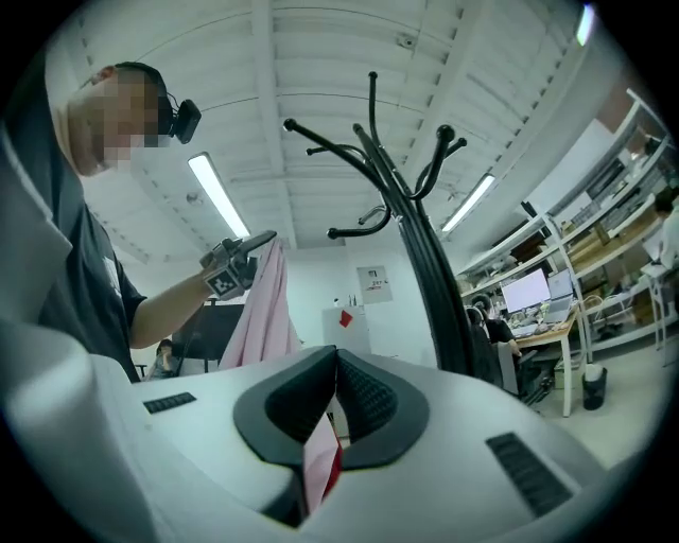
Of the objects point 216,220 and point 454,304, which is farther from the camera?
point 216,220

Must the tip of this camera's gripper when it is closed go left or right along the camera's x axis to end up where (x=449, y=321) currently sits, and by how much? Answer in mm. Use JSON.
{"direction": "right", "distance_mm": 133}

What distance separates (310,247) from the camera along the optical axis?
110.32 inches

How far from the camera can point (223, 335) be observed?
5.383ft

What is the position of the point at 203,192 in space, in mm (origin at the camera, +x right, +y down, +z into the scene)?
(-1616, -950, 1496)

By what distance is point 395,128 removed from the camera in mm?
1240

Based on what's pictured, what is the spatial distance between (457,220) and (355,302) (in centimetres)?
197.8

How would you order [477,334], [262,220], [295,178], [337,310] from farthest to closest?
1. [262,220]
2. [337,310]
3. [295,178]
4. [477,334]

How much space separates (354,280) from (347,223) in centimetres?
95.4

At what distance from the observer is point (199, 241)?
2.244 m

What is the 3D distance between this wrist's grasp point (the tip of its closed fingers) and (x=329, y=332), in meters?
1.673

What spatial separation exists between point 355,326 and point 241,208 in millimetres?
2087

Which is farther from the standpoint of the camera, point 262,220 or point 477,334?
point 262,220

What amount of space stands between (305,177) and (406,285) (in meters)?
2.077

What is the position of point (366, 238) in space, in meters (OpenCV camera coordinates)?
(0.509, -0.563, 2.699)

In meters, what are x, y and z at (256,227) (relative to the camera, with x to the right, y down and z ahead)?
(-1.239, -0.668, 2.279)

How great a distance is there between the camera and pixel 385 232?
2.802 metres

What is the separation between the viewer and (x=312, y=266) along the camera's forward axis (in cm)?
258.1

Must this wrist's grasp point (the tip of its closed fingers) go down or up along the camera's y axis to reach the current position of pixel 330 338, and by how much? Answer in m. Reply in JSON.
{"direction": "down", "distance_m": 0.672}

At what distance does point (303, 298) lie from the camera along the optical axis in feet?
7.691

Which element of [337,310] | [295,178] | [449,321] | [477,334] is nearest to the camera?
[449,321]

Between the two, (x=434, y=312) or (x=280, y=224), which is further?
(x=280, y=224)

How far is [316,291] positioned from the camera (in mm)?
2413

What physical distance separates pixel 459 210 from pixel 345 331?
7.325 ft

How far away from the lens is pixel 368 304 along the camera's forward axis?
2.189 meters

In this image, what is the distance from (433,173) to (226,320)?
2.275 metres

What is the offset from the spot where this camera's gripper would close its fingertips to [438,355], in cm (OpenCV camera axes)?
(12.0, 4.1, 4.2)
